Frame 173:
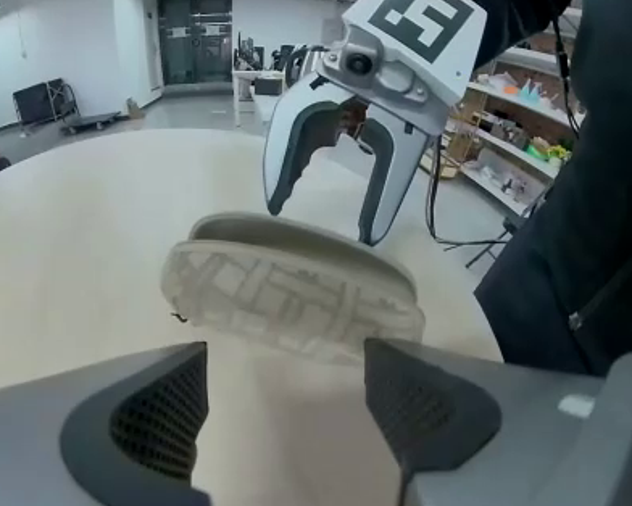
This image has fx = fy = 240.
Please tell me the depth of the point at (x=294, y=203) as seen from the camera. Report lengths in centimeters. 31.8
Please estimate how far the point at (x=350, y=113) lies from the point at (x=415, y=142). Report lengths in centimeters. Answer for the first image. 5.9
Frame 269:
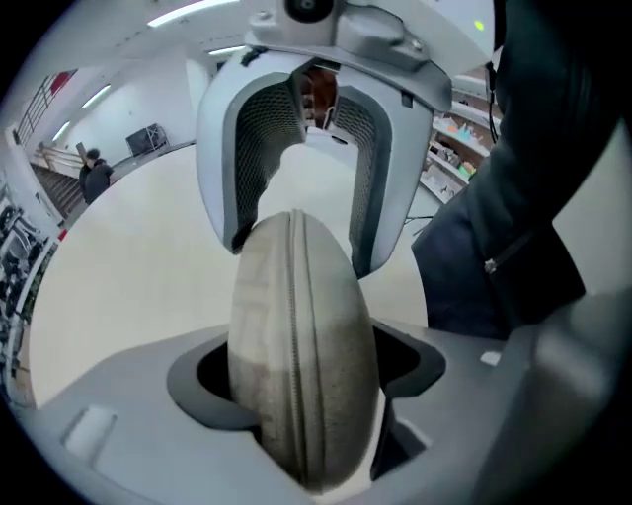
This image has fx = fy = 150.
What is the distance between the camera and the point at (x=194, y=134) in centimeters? 279.9
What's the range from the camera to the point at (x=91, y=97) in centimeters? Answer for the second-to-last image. 264.2
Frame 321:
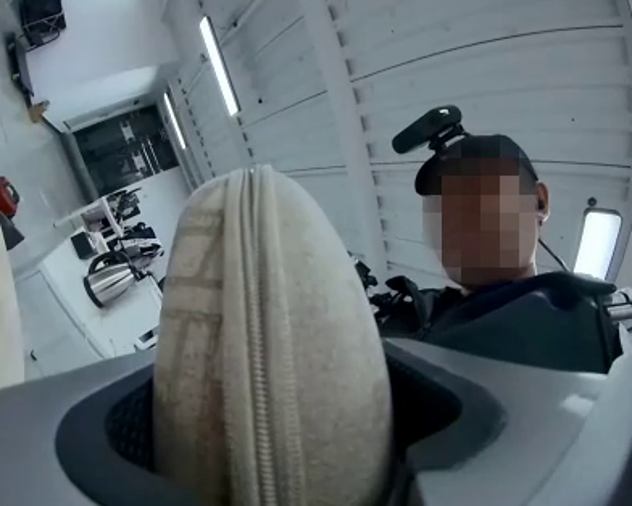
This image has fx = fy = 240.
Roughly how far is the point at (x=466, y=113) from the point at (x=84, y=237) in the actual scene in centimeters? 231.3
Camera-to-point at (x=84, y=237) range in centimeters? 85.5
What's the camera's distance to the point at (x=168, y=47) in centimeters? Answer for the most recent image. 296.4
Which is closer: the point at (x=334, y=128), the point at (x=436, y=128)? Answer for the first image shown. point at (x=436, y=128)
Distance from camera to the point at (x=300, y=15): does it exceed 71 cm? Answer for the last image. Yes
